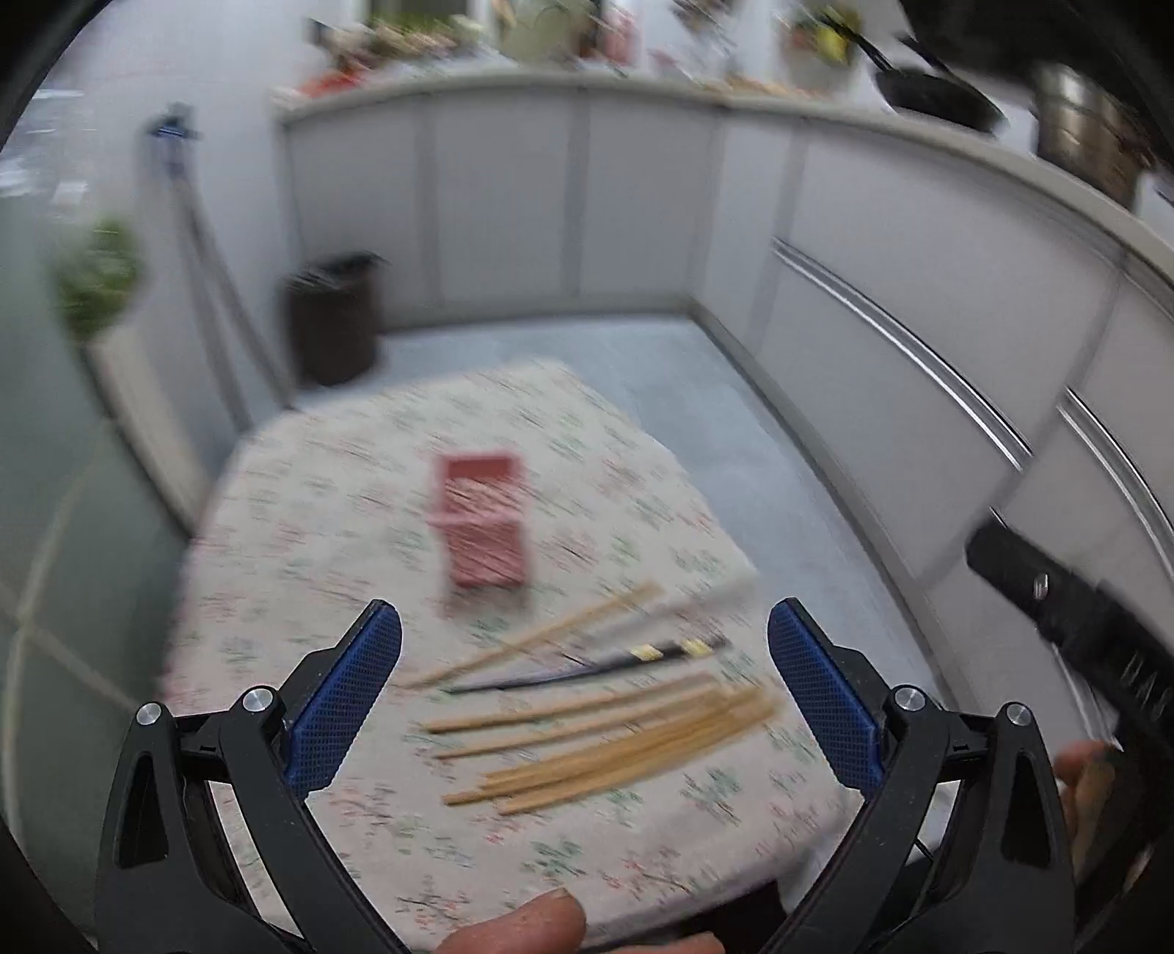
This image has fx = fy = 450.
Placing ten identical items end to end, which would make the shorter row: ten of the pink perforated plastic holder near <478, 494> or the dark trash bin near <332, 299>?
the pink perforated plastic holder
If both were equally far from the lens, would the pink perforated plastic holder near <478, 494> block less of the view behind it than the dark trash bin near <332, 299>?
yes
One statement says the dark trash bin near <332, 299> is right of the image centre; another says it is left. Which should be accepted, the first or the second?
the second
